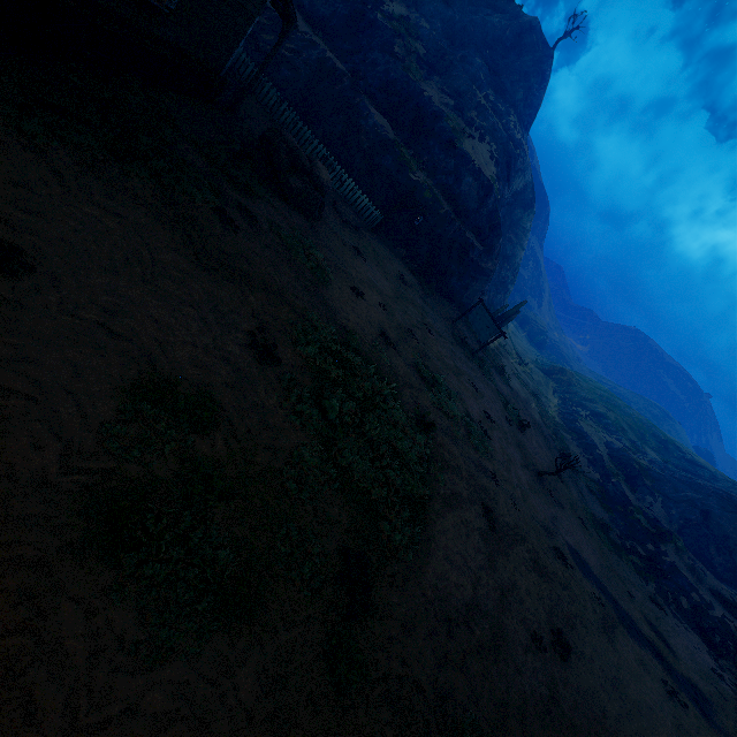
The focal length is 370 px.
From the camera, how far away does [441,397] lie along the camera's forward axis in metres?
12.5

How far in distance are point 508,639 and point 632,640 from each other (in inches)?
292

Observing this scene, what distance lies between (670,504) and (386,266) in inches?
1106

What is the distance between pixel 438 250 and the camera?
22812mm

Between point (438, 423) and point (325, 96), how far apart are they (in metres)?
19.3

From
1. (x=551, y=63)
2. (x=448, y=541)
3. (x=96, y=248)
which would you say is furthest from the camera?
(x=551, y=63)

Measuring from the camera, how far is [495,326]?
68.3ft

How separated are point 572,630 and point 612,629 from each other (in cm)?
281

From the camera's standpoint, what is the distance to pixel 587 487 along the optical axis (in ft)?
79.3

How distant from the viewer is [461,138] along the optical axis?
25.6 meters

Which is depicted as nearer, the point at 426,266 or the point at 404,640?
the point at 404,640

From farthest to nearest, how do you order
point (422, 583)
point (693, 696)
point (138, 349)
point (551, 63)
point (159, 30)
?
point (551, 63) > point (693, 696) > point (159, 30) > point (422, 583) > point (138, 349)

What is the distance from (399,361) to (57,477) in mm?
9244

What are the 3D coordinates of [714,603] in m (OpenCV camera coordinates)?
(16.96, 11.54, 18.06)

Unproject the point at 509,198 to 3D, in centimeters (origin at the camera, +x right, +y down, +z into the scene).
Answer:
(1453, -1750, 3797)

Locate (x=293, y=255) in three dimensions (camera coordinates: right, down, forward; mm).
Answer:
(-2044, -3073, 9984)

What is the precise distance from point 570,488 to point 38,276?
2330 cm

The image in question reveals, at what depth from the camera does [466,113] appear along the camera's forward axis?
1139 inches

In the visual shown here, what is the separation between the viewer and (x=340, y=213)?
1677cm

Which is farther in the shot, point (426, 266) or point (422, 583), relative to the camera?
point (426, 266)

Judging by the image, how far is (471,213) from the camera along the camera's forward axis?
25625 mm

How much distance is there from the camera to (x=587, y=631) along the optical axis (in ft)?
32.5

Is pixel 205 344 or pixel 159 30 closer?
pixel 205 344
